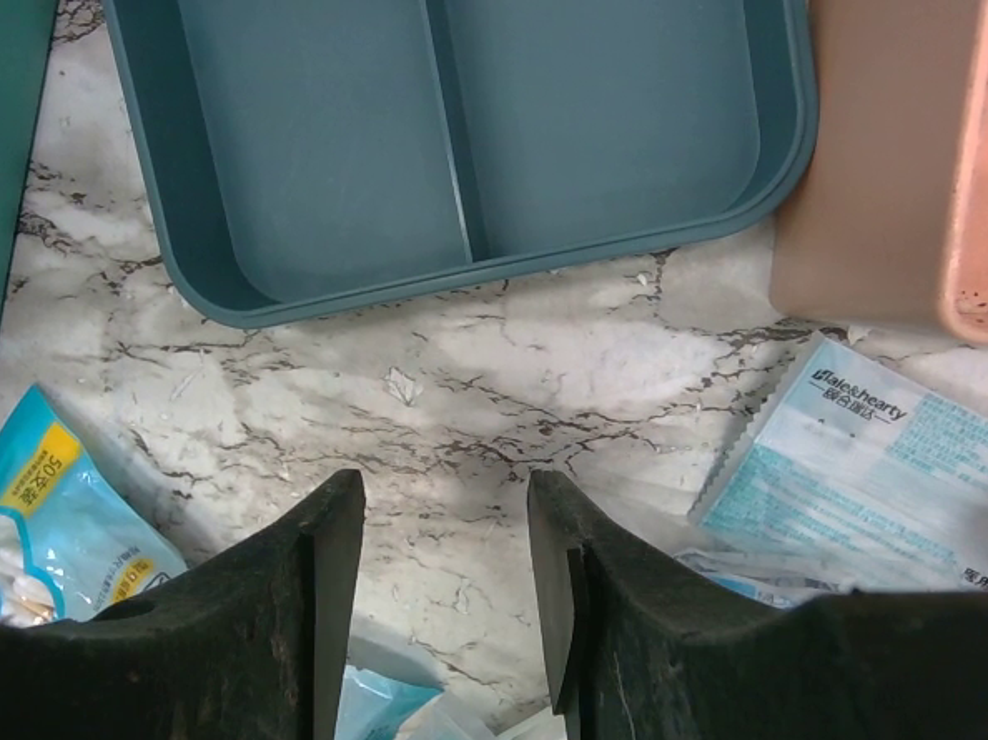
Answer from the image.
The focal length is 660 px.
[request] distance from camera to the blue packet seen at (42, 544) (cm)? Leave out the unit.
[reply] 20.0
[request] hmm, the blue packet seen at (42, 544)... left of my hand or right?
[reply] left
